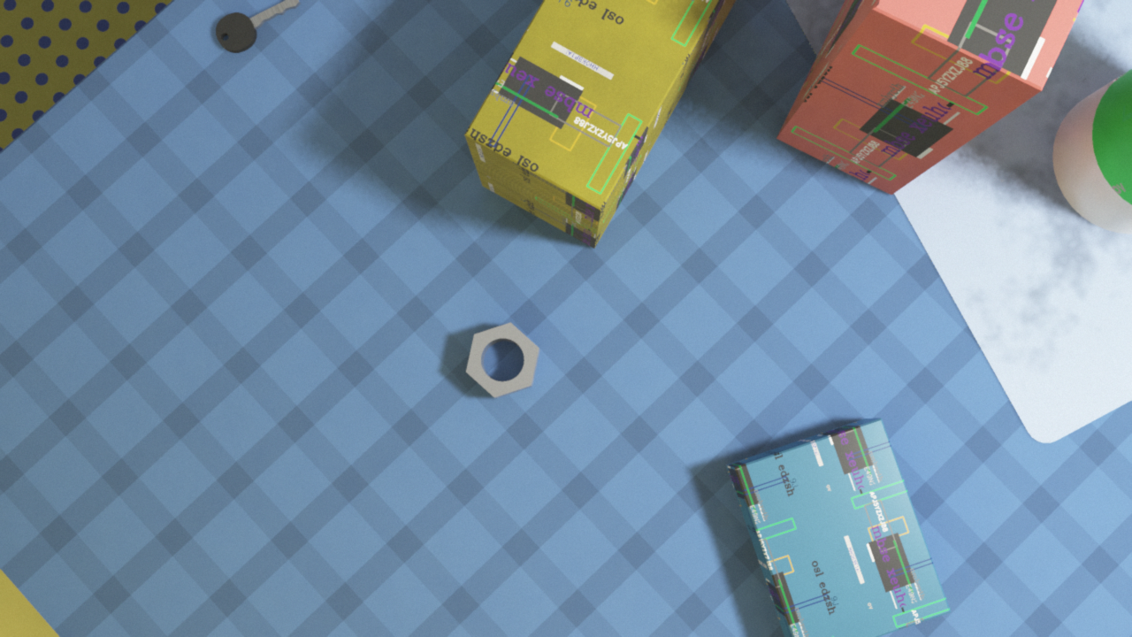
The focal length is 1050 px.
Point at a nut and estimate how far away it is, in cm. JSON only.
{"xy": [485, 343], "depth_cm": 50.5}
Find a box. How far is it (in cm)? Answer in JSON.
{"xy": [838, 535], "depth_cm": 48.5}
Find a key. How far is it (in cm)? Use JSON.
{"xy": [247, 26], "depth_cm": 53.4}
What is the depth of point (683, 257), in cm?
52.6
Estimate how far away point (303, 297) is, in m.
0.524
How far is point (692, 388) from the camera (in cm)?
52.0
